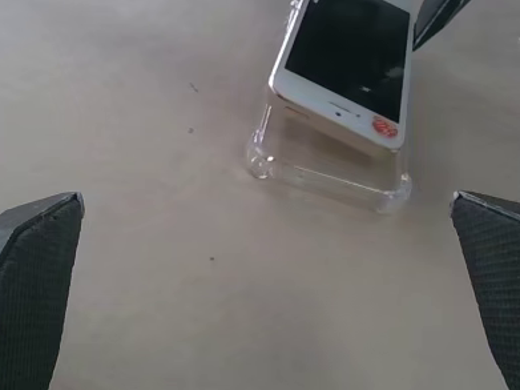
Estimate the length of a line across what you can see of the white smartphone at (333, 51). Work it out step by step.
True size ≈ 5.5 cm
Edge pixels: (286, 35), (409, 78)
Size in pixels = √((409 - 286)² + (78 - 35)²) = 130 px
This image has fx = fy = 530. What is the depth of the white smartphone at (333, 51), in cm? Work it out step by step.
Depth = focal length × true size / size in pixels = 530 × 5.5 / 130 = 22.4 cm
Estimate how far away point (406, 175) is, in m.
0.201
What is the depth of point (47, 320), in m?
0.081
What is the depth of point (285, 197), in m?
0.181
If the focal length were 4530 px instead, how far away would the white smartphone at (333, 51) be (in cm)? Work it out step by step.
Depth = focal length × true size / size in pixels = 4530 × 5.5 / 130 = 191.7 cm
